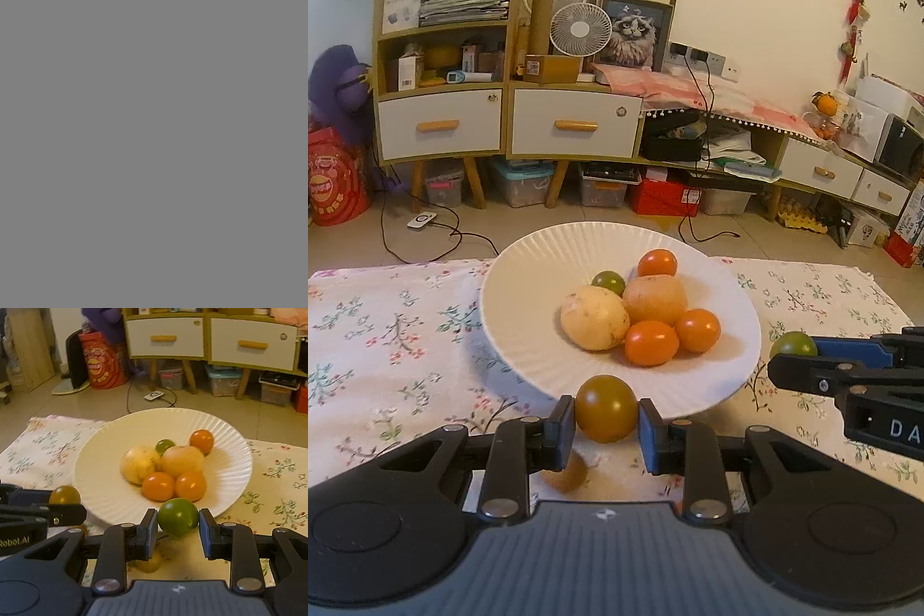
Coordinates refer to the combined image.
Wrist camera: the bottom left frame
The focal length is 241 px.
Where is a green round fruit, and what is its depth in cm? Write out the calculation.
Location: (178, 516)
Edges: (170, 499), (186, 535)
Size in pixels = sqrt((186 - 170)^2 + (535 - 499)^2) = 39 px
Real size ≈ 2.5 cm
Depth = focal length * real size / size in pixels = 241 * 2.5 / 39 = 15.4 cm
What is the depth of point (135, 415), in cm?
35.3
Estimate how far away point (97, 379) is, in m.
1.283
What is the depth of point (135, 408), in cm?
110.4
